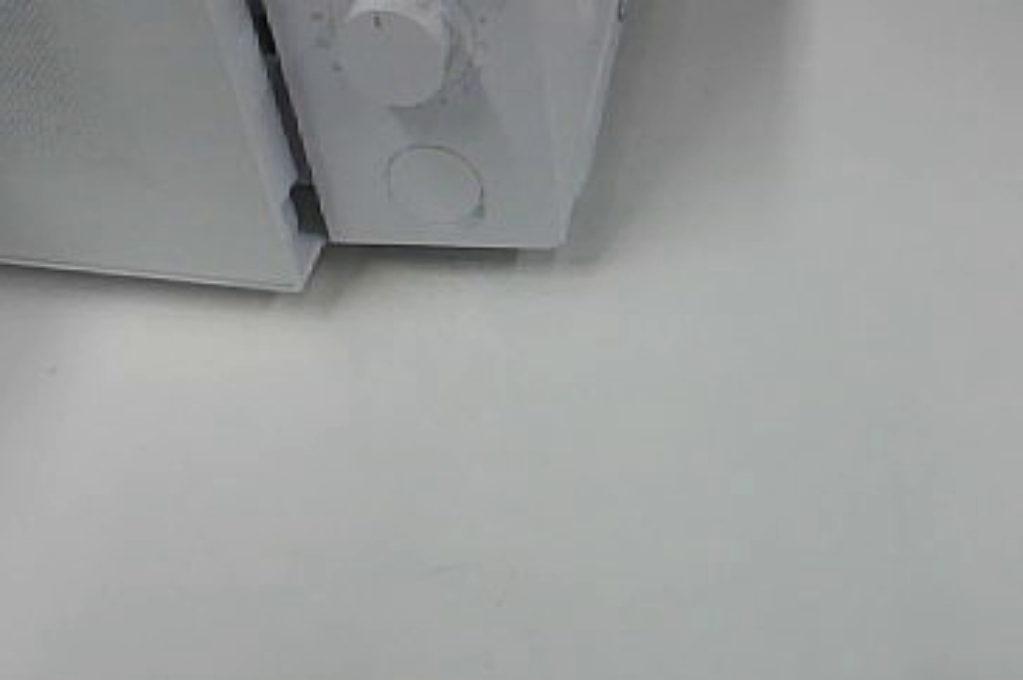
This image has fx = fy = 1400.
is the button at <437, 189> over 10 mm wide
Yes
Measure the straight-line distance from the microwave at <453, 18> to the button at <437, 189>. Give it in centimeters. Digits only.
7
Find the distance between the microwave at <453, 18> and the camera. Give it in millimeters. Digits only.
447
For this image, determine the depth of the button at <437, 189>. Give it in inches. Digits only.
20
